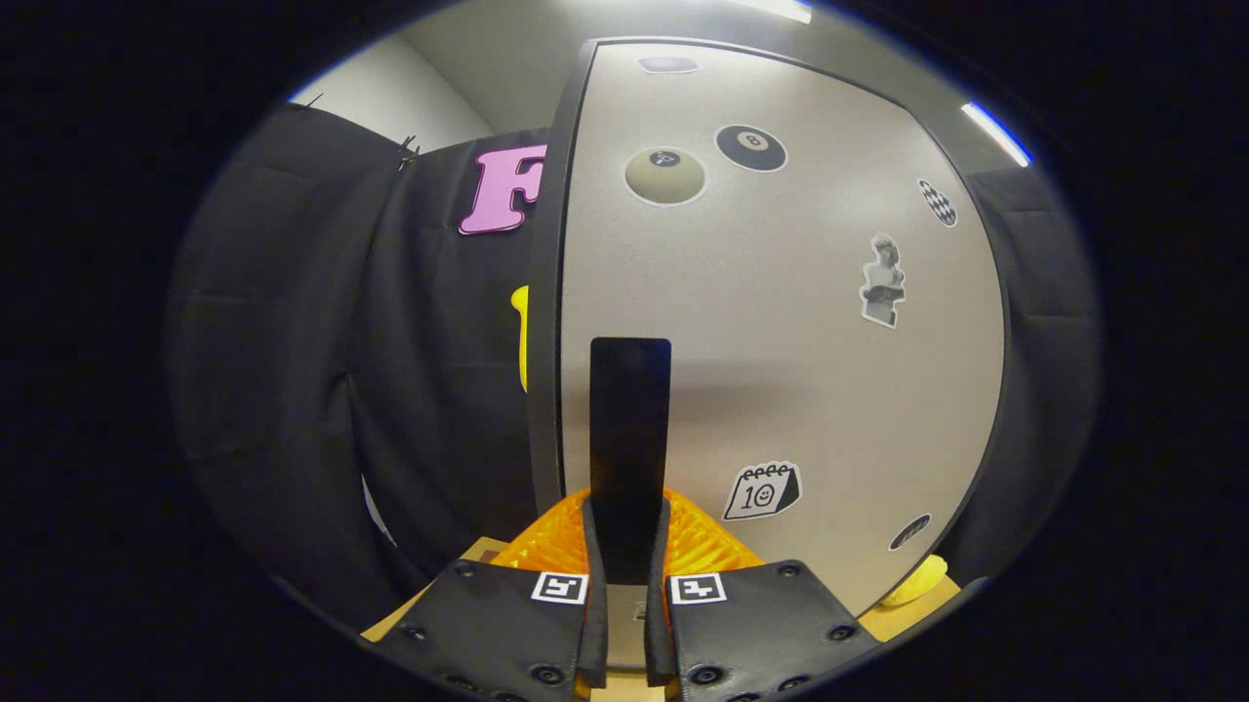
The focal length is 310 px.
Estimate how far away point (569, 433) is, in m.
0.15
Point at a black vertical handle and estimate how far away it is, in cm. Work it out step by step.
Position in the image: (630, 362)
Opposite edges: (591, 460), (664, 462)
Span in pixels = √((664 − 591)² + (462 − 460)²) = 73 px
True span ≈ 2.9 cm
Depth = focal length × true span ÷ span in pixels = 310 × 2.9 ÷ 73 = 12.3 cm
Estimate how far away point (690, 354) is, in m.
0.14
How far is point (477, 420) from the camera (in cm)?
64.8
